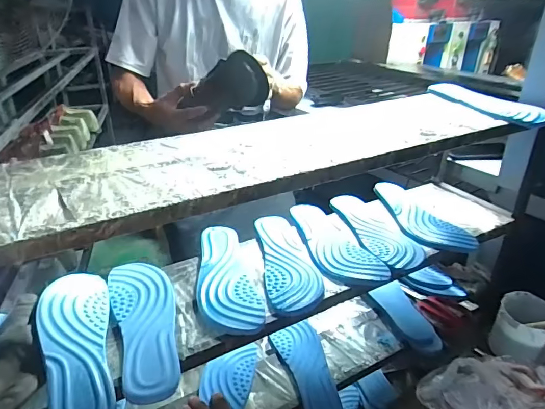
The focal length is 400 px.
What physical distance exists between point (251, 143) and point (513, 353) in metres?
0.564

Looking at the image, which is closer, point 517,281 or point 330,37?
point 517,281

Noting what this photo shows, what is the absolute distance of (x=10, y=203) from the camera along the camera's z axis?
15.08 inches

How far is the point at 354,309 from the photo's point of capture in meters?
0.828

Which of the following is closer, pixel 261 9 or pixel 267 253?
pixel 267 253

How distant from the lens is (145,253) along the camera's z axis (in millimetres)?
976

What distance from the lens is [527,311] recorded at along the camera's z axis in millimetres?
676

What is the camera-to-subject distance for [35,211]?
373mm

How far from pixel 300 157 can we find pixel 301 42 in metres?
0.721

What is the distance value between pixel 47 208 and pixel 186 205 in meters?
0.129

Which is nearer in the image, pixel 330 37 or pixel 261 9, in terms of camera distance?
pixel 261 9

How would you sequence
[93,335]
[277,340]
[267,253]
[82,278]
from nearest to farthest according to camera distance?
[93,335] → [82,278] → [267,253] → [277,340]

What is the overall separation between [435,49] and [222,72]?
1.670 metres

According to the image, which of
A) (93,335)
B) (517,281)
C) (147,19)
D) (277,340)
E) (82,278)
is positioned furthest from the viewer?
(147,19)

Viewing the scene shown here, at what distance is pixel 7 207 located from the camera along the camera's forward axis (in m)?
0.377

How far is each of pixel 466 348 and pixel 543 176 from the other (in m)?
0.331

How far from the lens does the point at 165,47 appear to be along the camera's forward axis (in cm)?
103.3

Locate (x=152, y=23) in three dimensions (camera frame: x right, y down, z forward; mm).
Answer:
(-298, -450, 1006)

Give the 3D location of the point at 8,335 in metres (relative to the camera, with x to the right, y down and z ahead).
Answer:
(-0.309, 0.154, 0.472)

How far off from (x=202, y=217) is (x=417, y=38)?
1.611 meters

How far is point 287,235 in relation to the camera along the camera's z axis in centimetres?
70.7

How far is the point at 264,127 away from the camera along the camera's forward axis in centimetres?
59.6

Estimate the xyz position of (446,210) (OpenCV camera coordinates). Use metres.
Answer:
(0.345, 0.012, 0.800)
